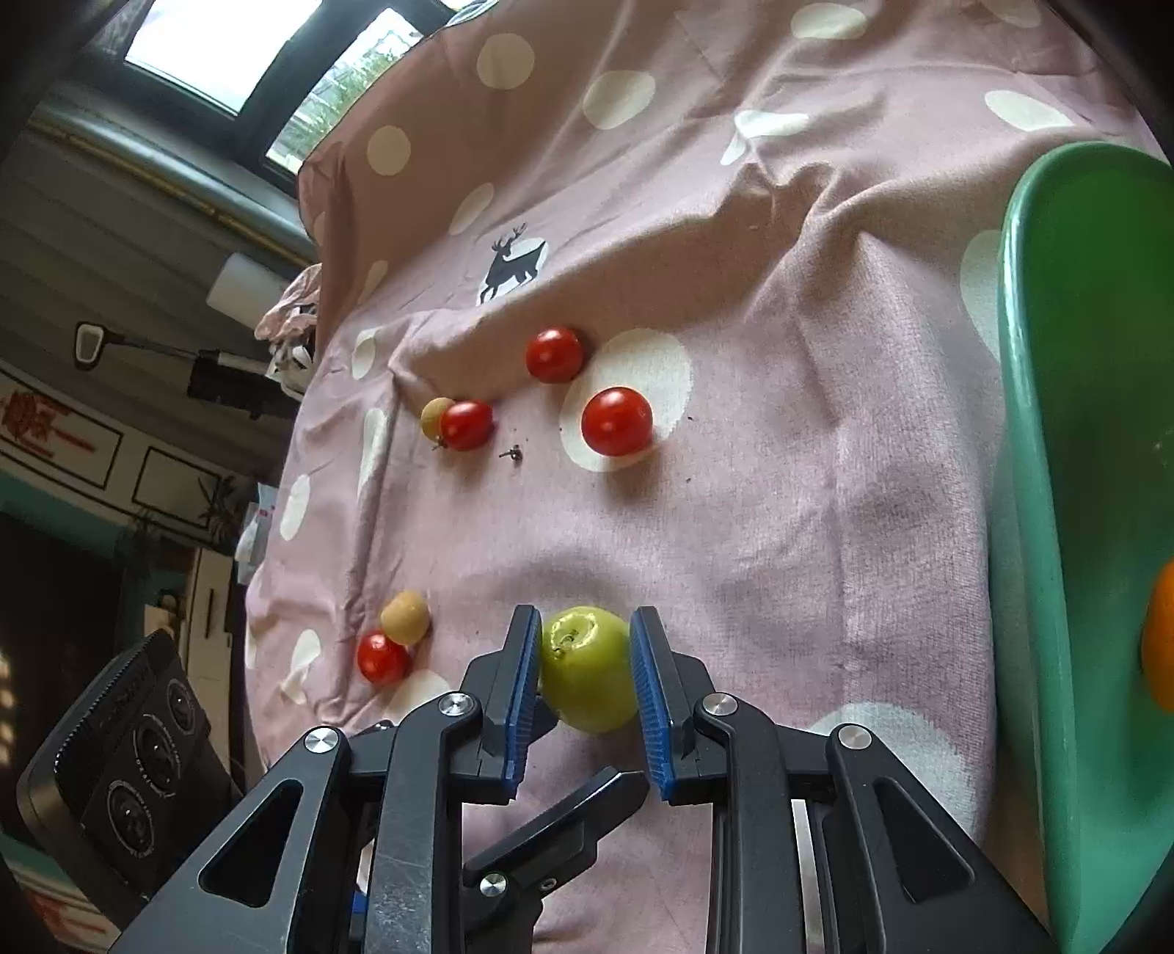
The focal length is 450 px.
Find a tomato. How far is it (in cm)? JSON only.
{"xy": [617, 419], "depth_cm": 16.8}
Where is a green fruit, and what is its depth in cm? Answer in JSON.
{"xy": [588, 687], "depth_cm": 11.9}
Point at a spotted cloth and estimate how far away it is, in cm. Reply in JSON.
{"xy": [760, 200], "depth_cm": 14.4}
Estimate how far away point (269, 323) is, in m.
0.578
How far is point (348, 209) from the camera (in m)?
0.451
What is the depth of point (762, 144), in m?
0.146
